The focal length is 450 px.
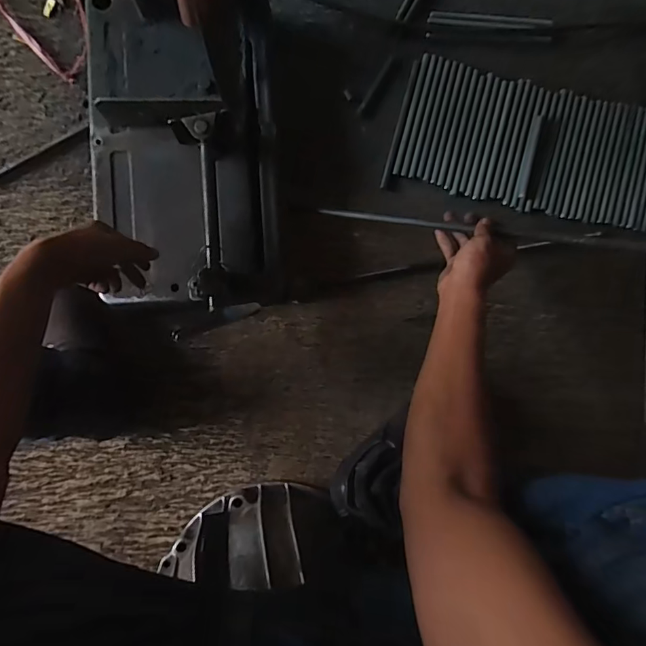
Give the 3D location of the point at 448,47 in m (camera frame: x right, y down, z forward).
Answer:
(0.203, -0.443, 0.719)

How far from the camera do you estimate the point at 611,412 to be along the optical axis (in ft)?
2.25

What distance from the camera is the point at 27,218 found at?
0.68m

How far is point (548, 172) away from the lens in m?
0.72

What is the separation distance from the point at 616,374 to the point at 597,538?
18.90 inches

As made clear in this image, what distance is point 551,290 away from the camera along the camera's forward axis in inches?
27.96

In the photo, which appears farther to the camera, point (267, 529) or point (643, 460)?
point (643, 460)

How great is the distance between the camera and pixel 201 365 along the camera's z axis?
0.68 meters

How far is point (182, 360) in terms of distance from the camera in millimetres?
676

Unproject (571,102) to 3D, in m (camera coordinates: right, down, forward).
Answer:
(0.404, -0.359, 0.727)

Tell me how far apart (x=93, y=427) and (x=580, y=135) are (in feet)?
2.80

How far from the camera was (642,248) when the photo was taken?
0.71m

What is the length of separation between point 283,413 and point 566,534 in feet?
1.40

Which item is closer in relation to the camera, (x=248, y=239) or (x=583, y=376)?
(x=248, y=239)

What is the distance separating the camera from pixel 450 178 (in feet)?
2.32

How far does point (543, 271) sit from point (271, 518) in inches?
21.89

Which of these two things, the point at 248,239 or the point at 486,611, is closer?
the point at 486,611

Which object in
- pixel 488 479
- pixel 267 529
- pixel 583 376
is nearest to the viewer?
pixel 488 479

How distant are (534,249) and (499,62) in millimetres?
305

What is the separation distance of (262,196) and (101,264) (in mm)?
249

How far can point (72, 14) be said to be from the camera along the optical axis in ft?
2.27

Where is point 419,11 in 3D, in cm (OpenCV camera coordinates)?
(15.4, -50.0, 71.7)

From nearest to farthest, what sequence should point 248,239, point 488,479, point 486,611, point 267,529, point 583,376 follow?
point 486,611, point 488,479, point 267,529, point 248,239, point 583,376
